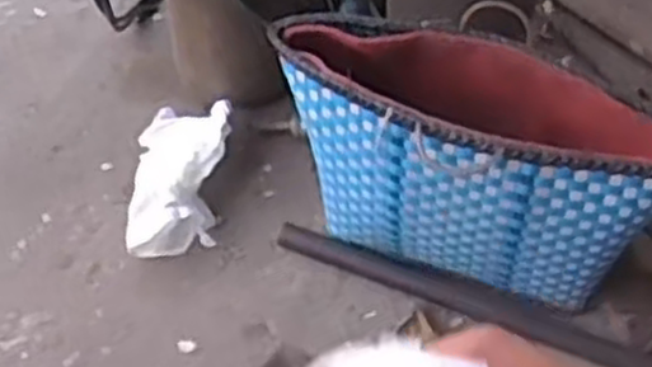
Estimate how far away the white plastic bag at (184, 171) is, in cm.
160.2
